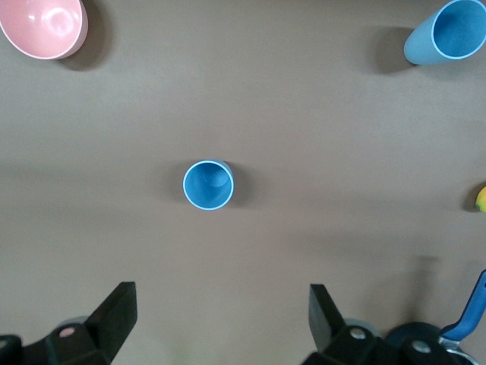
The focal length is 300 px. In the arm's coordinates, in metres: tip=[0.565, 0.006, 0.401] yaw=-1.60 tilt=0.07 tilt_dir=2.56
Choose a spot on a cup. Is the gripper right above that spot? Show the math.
Cup: at (208, 184)
Going straight down, the gripper lands at: (244, 177)
Gap right in the image ≈ -0.071 m
Gap up in the image ≈ -0.011 m
Image right, in the arm's axes = (cos(yaw), sin(yaw)) = (cos(-1.60), sin(-1.60)) = (-0.029, -1.000)
Image up, in the arm's axes = (-sin(yaw), cos(yaw)) = (1.000, -0.029)
Move = gap right · image right + gap up · image up = -0.071 · (-0.029, -1.000) + (-0.011) · (1.000, -0.029) = (-0.009, 0.071) m
New position = tip + move = (0.565, 0.006) + (-0.009, 0.071) = (0.556, 0.077) m
Length of the move = √((-0.009)² + 0.071²) = 0.072 m
Lined up (within 0.02 m)? 0.072 ≥ 0.02, so no
